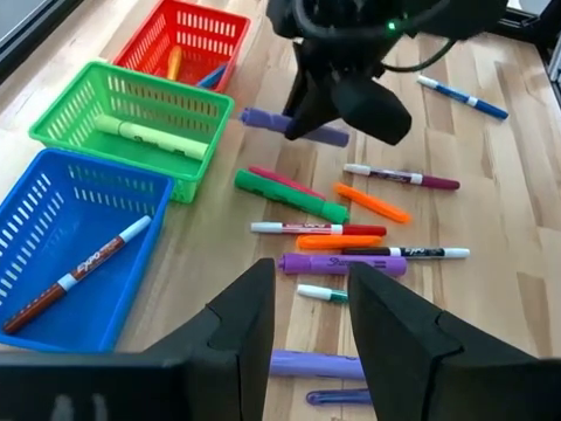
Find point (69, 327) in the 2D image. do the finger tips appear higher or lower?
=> higher
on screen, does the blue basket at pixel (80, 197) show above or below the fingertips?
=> above
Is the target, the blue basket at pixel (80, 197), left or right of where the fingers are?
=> left
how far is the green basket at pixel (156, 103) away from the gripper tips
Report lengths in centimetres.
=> roughly 35.3 centimetres
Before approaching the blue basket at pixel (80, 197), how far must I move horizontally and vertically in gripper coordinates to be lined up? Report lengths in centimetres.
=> left: 19.9 centimetres and down: 4.8 centimetres
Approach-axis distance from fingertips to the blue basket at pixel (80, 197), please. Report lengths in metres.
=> roughly 0.234 metres
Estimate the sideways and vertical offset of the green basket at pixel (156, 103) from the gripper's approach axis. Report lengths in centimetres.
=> left: 14.7 centimetres and up: 3.0 centimetres
